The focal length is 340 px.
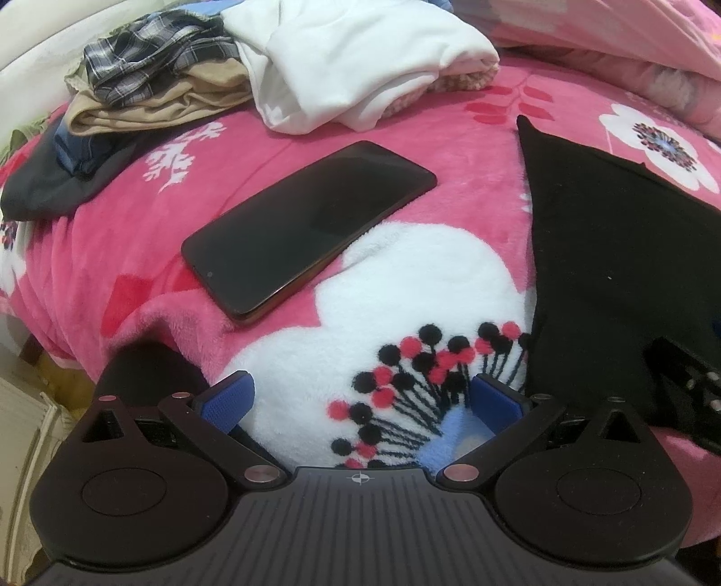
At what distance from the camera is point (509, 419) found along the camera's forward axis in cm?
9.8

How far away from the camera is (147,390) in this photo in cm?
13.1

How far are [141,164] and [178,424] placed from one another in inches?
9.76

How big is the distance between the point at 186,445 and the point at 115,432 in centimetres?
2.6

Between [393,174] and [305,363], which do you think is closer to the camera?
[305,363]

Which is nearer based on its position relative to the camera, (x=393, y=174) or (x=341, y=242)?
(x=341, y=242)

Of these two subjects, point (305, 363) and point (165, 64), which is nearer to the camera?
point (305, 363)

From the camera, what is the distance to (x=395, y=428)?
128mm

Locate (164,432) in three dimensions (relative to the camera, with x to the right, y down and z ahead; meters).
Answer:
(-0.055, 0.037, 0.077)

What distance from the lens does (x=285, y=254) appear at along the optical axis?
15.5 cm

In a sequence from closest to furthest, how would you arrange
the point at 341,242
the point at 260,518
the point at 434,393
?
the point at 260,518 < the point at 434,393 < the point at 341,242

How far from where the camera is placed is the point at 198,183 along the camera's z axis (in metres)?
0.20

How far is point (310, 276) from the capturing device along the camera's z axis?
152 mm

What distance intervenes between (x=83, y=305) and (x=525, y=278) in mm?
256

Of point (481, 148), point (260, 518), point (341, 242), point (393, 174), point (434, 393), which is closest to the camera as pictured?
point (260, 518)

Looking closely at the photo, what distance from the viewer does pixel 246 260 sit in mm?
152

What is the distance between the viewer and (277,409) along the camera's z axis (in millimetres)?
134

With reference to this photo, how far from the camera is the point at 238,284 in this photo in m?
0.14

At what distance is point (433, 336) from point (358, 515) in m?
0.10

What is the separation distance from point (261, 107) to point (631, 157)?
41.0cm

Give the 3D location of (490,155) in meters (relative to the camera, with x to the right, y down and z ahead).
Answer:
(0.094, -0.106, 0.221)

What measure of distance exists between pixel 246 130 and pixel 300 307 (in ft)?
0.59

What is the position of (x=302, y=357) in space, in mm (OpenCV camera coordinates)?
(-25, 24, 138)
